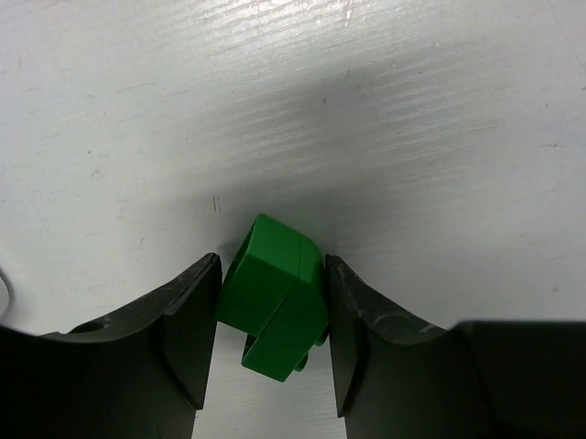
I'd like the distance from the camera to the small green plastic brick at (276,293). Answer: ~125 mm
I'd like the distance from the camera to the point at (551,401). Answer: ~29 mm
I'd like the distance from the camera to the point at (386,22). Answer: ~112 mm
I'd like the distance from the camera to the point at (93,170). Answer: ~144 mm
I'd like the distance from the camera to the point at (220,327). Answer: ~174 mm
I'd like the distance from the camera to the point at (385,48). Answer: ~116 mm
